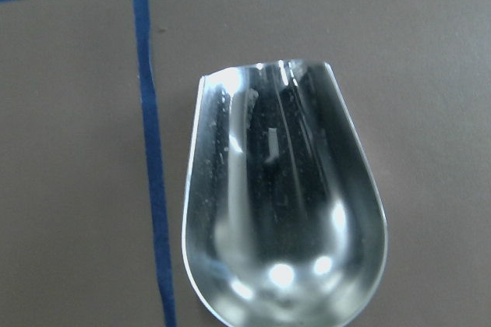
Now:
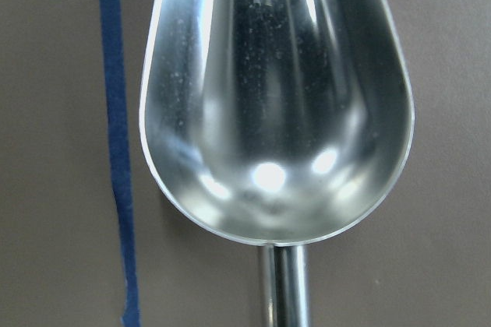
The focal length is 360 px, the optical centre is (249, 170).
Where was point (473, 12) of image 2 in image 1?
[439, 129]
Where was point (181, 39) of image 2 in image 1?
[208, 174]
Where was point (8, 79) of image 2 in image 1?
[75, 200]
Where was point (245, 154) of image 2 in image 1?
[262, 259]
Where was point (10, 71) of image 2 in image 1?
[76, 194]
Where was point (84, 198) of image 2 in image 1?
[136, 291]
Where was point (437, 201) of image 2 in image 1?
[423, 283]
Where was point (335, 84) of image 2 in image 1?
[330, 198]
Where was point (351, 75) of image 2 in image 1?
[342, 190]
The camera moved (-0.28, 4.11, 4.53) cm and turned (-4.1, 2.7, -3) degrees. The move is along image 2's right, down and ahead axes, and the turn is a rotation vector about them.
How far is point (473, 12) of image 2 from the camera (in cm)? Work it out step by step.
Same point in image 1: (439, 129)
Lens distortion: small
Corrected for the turn = (439, 129) rotated by (4.1, -2.7, 3) degrees = (422, 113)
Disparity in y = 113 - 12 = 101 px
Pixels from centre = 113 - 170 = -57 px
Depth = (focal length * move down - pixels from centre * move ahead) / disparity = (360 * 4.11 - (-57) * 4.53) / 101 = (1479.6 - (-258.21)) / 101 = 1737.81 / 101 = 17.2 cm
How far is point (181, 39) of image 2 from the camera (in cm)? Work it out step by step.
Same point in image 1: (208, 174)
Lens distortion: small
Corrected for the turn = (208, 174) rotated by (4.1, -2.7, 3) degrees = (191, 146)
Disparity in y = 146 - 39 = 107 px
Pixels from centre = 146 - 170 = -24 px
Depth = (focal length * move down - pixels from centre * move ahead) / disparity = (360 * 4.11 - (-24) * 4.53) / 107 = (1479.6 - (-108.72)) / 107 = 1588.32 / 107 = 14.8 cm
